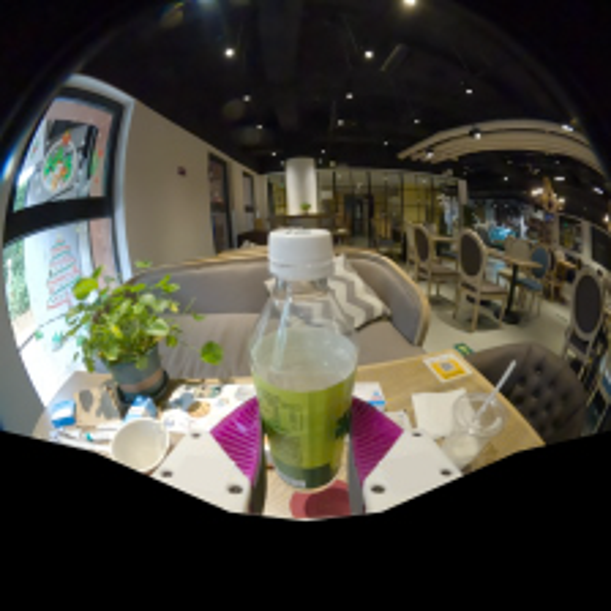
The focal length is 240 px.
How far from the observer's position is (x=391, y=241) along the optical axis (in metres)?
5.934

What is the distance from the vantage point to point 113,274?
135.5cm

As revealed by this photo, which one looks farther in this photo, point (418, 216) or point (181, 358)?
point (418, 216)

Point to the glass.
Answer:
[481, 418]

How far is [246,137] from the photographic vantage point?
3.631 m

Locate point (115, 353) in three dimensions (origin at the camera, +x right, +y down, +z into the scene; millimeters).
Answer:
(-333, 86, 306)

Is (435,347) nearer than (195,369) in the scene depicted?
No

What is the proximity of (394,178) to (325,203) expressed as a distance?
78.34 inches

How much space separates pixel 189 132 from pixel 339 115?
242.8cm

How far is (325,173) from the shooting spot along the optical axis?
18.011 ft

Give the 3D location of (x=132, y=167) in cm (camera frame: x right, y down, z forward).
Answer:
(-140.2, -109.5, 124.9)

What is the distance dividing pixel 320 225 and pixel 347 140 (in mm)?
1955

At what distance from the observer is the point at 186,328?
1216 mm

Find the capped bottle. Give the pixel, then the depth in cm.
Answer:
(304, 369), 9.3 cm

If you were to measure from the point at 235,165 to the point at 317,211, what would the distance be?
2.056 metres

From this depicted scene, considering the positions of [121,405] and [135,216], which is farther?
[135,216]

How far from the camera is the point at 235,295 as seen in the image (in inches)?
54.29

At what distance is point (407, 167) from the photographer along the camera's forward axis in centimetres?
483.7

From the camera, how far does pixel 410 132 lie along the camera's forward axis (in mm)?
3321
